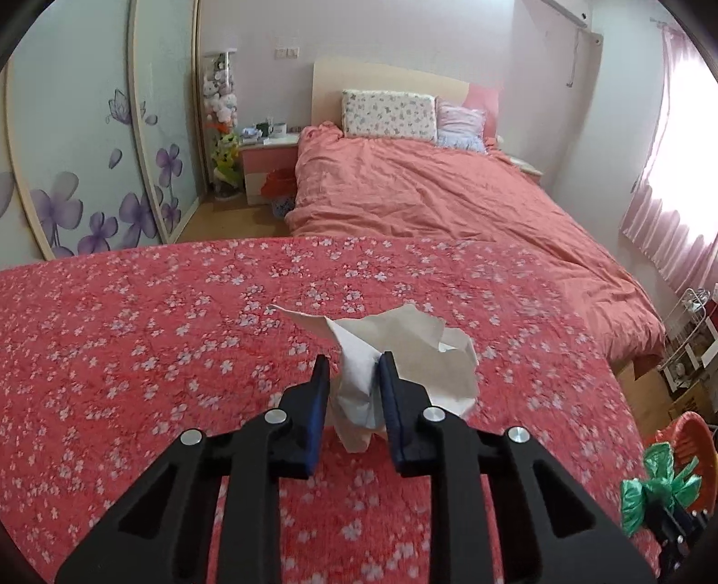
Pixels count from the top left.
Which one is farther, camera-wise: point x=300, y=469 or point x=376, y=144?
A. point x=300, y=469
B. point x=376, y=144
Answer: B
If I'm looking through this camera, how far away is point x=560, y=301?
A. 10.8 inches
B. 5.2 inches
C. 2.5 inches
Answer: A
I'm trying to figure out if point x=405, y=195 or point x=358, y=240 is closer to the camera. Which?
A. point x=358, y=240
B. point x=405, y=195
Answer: A
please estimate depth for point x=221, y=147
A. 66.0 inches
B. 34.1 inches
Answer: A
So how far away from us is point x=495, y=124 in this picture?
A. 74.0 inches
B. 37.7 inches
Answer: A
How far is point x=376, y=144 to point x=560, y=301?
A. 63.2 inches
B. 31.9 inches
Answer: A
